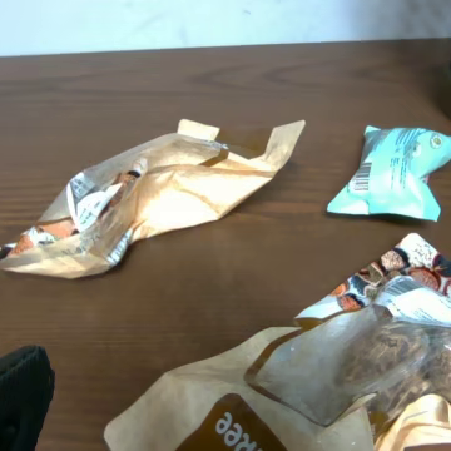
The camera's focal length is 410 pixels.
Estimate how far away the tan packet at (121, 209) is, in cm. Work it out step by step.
Physical span ~ 22.0 cm
Edge pixels: (5, 269), (289, 124)
Span in pixels = sqrt((289 - 5)**2 + (269 - 124)**2) = 319 px
Distance from the camera = focal length * physical span / span in pixels = 410 * 22.0 / 319 = 28.3 cm
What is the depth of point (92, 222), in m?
0.241
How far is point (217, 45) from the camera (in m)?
0.566
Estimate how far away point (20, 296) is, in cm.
27.3
